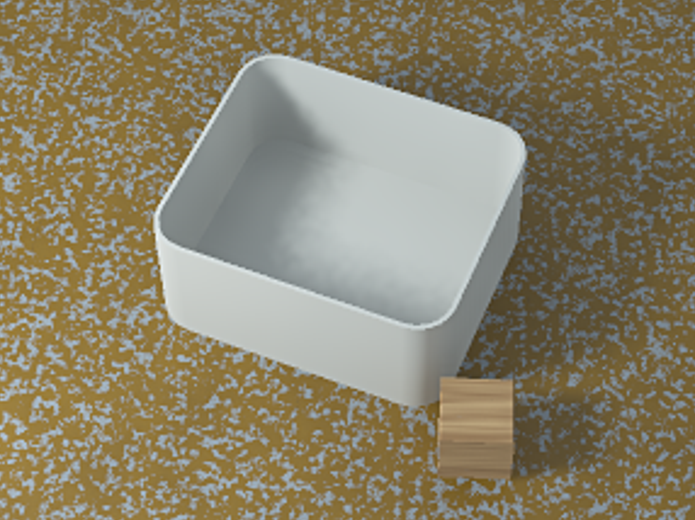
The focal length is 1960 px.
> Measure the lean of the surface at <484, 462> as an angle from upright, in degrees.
0
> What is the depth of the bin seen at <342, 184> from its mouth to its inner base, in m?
0.06
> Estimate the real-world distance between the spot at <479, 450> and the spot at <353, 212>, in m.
0.16
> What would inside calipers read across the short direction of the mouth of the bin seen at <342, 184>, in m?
0.12
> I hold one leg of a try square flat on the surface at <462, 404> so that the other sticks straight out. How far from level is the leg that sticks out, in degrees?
90
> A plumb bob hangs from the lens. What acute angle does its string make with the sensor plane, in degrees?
54
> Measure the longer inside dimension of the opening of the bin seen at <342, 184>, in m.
0.14
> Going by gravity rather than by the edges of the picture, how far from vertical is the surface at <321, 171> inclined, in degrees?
90
